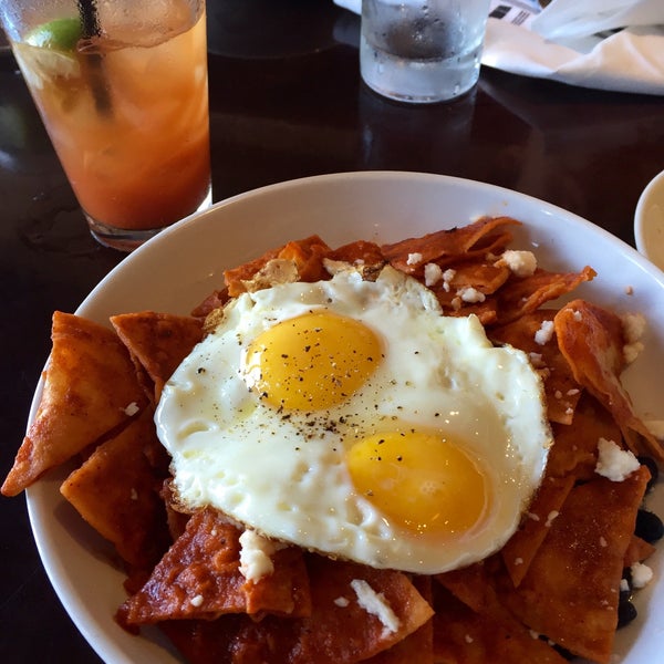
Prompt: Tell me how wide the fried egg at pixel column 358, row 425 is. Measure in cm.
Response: 9.5 cm.

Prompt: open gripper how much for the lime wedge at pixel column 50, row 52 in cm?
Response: 2.4 cm.

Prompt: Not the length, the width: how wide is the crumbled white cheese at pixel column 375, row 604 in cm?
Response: 0.7 cm.

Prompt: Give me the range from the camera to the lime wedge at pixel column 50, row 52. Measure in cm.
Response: 40.0 cm.

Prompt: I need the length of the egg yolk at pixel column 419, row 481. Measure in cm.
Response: 4.6 cm.

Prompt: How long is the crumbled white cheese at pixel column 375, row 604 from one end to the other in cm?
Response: 2.0 cm.

